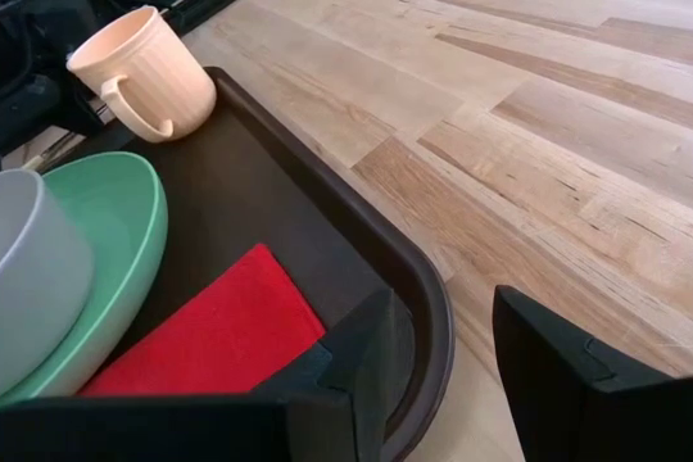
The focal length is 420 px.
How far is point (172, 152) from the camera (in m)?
0.383
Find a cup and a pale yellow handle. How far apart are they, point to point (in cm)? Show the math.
Cup: at (132, 63), depth ≈ 32.6 cm
Pale yellow handle: at (155, 135), depth ≈ 35.5 cm
Offset in the image plane ≈ 5.1 cm
Depth offset = 35.5 - 32.6 = 2.9 cm
Total distance = √(offset in the image plane² + depth offset²) = √(5.1² + 2.9²) = 5.9 cm
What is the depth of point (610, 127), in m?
0.228
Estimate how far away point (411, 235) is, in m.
0.232
